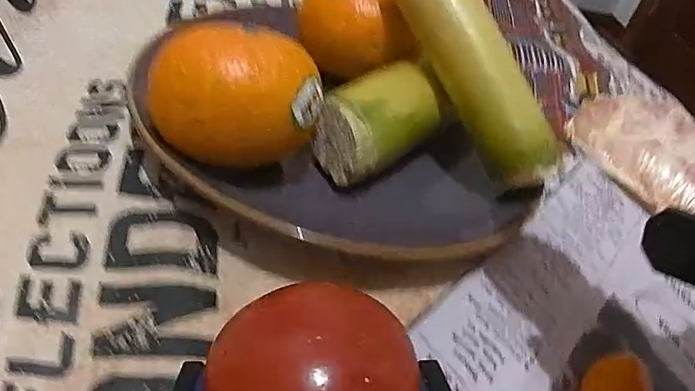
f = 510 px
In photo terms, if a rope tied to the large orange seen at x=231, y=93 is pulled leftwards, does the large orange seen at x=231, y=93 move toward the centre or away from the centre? Away from the centre
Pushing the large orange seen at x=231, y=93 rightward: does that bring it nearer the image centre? Yes
